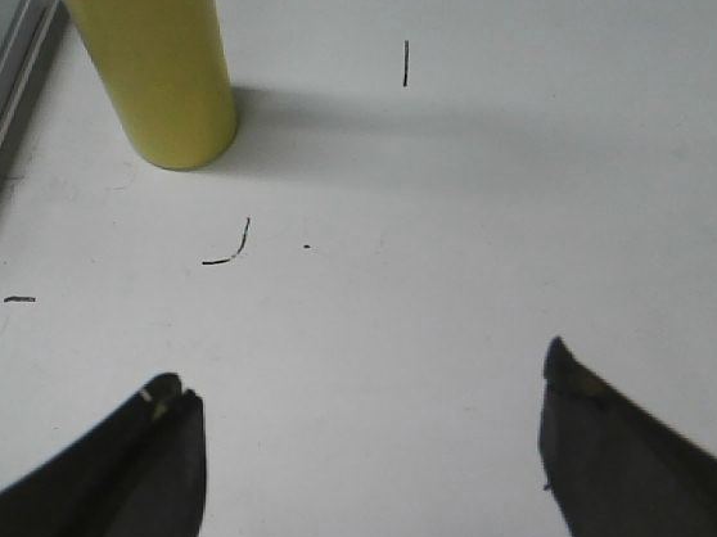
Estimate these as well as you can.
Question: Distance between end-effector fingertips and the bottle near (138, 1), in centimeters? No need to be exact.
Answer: 21 centimeters

